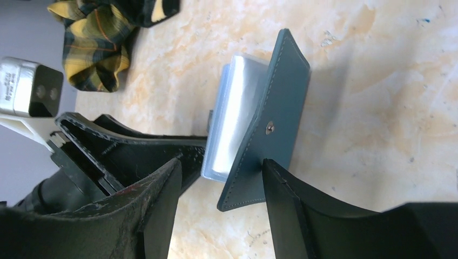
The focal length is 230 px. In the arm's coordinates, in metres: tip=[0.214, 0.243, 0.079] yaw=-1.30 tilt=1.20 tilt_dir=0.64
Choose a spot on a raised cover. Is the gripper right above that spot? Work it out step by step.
Raised cover: pixel (280, 96)
Spot straight below the gripper: (278, 166)
Gap right in the picture ≈ 0.037 m
Gap up in the picture ≈ 0.039 m
Picture right, in the arm's axes = (cos(yaw), sin(yaw)) = (cos(-1.30), sin(-1.30)) = (0.267, -0.964)
Picture up, in the arm's axes = (-sin(yaw), cos(yaw)) = (0.964, 0.267)
Move = gap right × picture right + gap up × picture up = 0.037 × (0.267, -0.964) + 0.039 × (0.964, 0.267) = (0.047, -0.025) m
Target = tip + move = (0.214, 0.243) + (0.047, -0.025) = (0.261, 0.218) m
Distance to move = √(0.047² + (-0.025)²) = 0.053 m
Lined up (within 0.02 m)? 0.053 ≥ 0.02, so no
